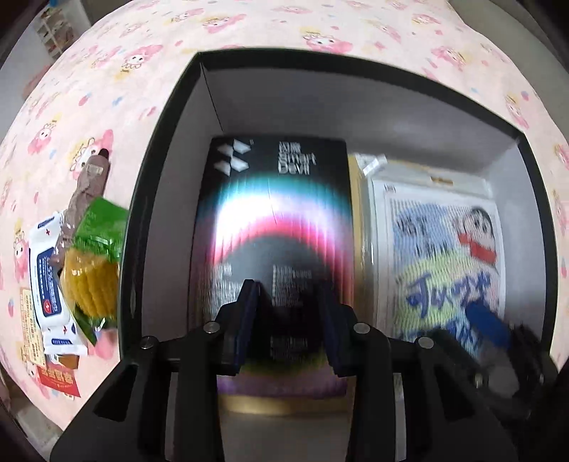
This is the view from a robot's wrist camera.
| nearer item, the spot at pixel column 228, row 310 vs the spot at pixel column 367, row 304 | The spot at pixel column 228, row 310. |
| the spot at pixel column 224, row 71 range from camera | 10.6 centimetres. |
| the spot at pixel column 267, row 369 camera distance | 11.2 centimetres. |
| point-to-point distance the spot at pixel column 367, row 304–the spot at pixel column 444, row 215 | 9.7 centimetres. |
| the spot at pixel column 197, row 285 camera range | 12.2 centimetres. |
| closer to camera (the spot at pixel column 444, row 215 vs the spot at pixel column 331, row 375) | The spot at pixel column 331, row 375. |
| Distance (the spot at pixel column 331, row 375, the spot at pixel column 197, row 285) | 9.9 centimetres. |
